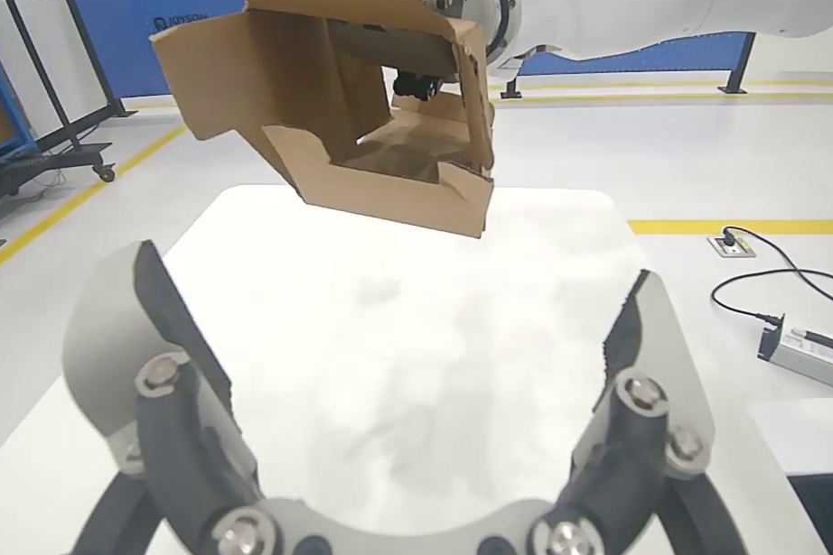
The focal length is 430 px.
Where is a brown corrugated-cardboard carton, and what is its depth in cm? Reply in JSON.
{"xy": [286, 72], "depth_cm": 18.3}
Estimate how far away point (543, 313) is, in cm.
43.7
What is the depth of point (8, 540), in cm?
26.7
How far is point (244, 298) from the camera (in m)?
0.470
